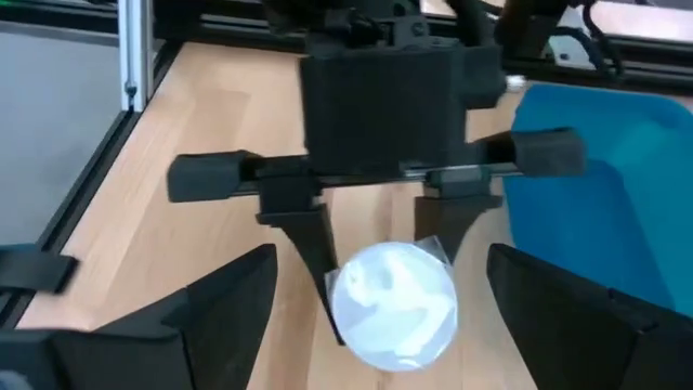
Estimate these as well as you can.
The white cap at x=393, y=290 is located 2 cm from the end effector's fingertips.
